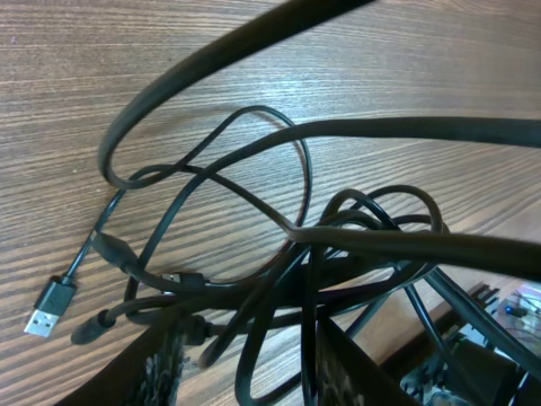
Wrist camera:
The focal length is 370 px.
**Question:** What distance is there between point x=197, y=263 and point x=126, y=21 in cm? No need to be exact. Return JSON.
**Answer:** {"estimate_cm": 14}

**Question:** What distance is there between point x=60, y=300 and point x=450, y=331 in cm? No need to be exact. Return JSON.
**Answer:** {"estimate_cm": 42}

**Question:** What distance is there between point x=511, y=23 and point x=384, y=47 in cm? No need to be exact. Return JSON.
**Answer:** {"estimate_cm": 23}

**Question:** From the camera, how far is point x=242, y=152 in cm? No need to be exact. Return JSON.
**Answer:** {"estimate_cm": 24}

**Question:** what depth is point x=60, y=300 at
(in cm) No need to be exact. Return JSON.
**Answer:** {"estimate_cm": 18}

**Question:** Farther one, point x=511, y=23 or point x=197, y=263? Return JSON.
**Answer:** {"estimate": "point x=511, y=23"}

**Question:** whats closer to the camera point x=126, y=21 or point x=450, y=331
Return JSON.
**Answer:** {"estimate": "point x=126, y=21"}

